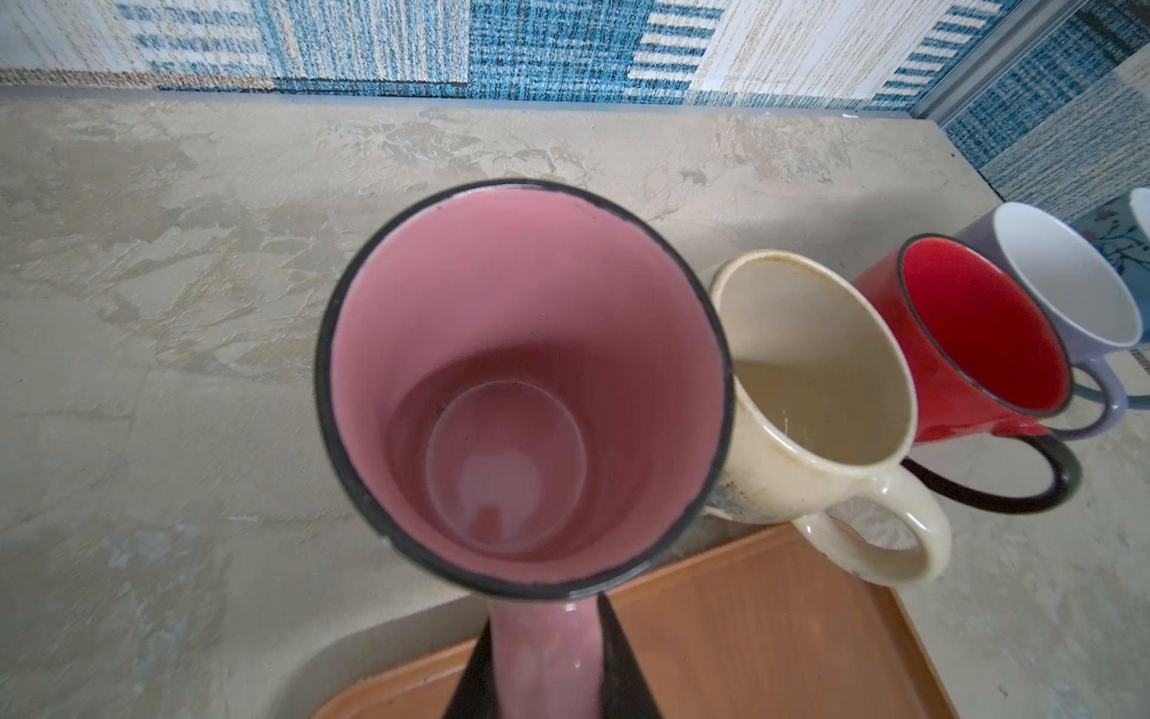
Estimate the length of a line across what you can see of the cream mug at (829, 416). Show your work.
Actual span ≈ 11.4 cm
Edge pixels: (829, 558), (831, 271)
Apparent span = √((831 − 829)² + (558 − 271)²) = 287 px
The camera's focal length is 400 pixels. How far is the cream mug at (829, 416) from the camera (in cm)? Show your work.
Distance from the camera = focal length × actual span / apparent span = 400 × 11.4 / 287 = 15.9 cm
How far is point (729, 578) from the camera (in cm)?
18.8
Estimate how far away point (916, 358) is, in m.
0.171
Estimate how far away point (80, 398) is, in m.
0.162
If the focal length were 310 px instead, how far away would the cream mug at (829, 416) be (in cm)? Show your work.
Distance from the camera = focal length × actual span / apparent span = 310 × 11.4 / 287 = 12.3 cm
